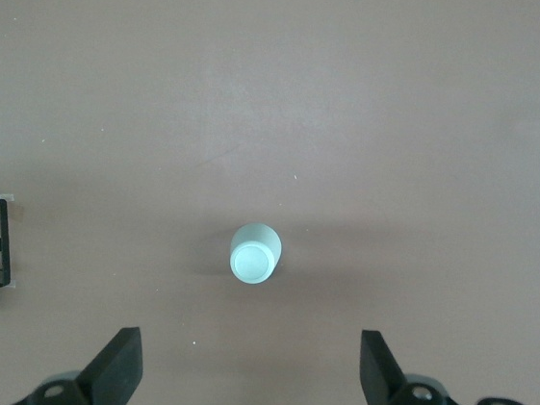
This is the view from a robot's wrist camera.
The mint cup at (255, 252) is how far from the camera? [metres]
0.472 m

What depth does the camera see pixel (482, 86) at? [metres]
0.522 m

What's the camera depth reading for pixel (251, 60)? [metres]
0.526 m

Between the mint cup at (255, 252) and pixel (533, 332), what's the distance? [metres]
0.458 m

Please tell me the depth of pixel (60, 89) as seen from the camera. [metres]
0.538 m

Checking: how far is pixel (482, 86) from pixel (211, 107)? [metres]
0.390 m

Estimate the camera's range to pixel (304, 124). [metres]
0.534 m

